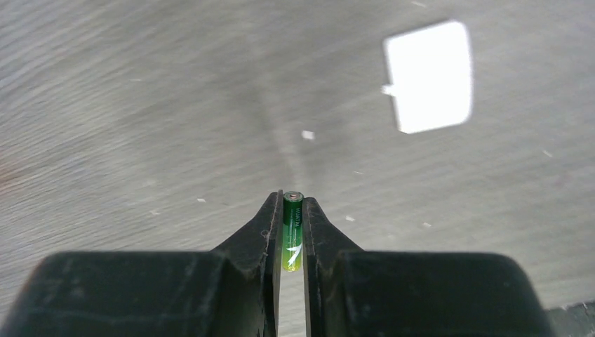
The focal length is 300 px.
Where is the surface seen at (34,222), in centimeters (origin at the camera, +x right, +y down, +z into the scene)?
(-18.2, 3.6, 20.6)

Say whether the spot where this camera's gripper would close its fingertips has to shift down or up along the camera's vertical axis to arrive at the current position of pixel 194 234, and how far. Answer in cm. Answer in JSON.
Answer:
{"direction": "down", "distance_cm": 2.7}

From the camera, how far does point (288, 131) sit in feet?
0.56

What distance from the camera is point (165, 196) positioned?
0.19 metres

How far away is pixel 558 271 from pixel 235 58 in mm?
251

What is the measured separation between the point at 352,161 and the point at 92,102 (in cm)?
14.9

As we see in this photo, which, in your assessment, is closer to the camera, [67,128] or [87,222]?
[67,128]

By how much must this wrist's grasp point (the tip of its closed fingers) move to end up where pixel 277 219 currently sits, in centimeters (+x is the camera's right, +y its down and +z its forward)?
(-0.5, 0.1, -3.9)

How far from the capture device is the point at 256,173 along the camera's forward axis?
0.598ft

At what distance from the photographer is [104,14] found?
0.15 m

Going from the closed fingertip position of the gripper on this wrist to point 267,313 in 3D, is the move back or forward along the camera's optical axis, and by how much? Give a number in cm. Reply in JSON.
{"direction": "back", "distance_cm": 7.3}

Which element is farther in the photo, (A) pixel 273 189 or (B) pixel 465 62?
(A) pixel 273 189

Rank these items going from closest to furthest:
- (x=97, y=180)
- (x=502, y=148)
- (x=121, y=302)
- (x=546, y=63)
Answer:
1. (x=121, y=302)
2. (x=546, y=63)
3. (x=502, y=148)
4. (x=97, y=180)

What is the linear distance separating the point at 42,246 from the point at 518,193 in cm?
32.2

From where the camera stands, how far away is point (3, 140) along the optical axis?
0.18 m

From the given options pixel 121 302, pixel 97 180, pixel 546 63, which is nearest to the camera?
pixel 121 302

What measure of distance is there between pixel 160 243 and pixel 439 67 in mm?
205

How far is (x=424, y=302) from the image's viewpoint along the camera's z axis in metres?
0.03

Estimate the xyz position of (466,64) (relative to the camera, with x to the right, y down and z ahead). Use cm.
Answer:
(8.3, -5.2, 14.9)

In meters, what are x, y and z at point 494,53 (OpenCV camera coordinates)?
(0.095, -0.057, 0.147)

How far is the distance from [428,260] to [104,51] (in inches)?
7.09

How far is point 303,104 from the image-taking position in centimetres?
16.2

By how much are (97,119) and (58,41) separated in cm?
4.1

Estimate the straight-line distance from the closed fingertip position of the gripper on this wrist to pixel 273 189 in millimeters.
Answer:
40

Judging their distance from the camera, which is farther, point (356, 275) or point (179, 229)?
point (179, 229)

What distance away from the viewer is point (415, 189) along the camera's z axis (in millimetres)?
183

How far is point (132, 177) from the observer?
0.19 m
